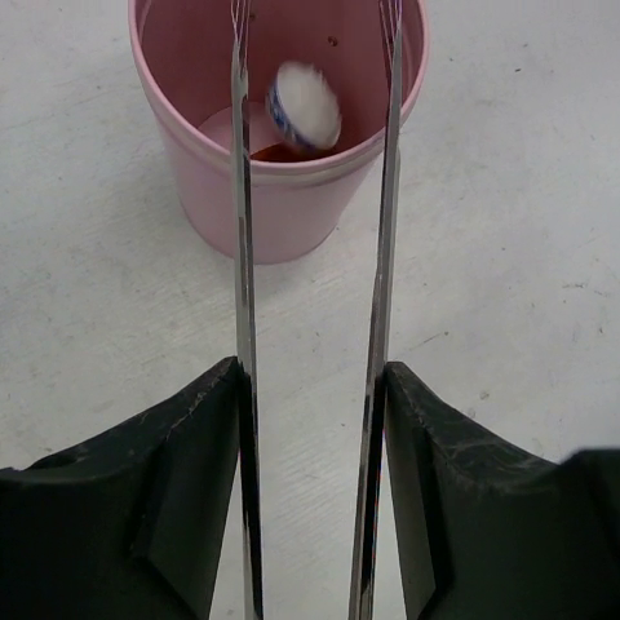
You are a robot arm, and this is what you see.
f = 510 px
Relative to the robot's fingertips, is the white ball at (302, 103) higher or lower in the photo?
Higher.
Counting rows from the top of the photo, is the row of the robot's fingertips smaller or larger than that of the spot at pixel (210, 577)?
Smaller.
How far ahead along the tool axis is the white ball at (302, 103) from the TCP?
Approx. 6.0 inches.
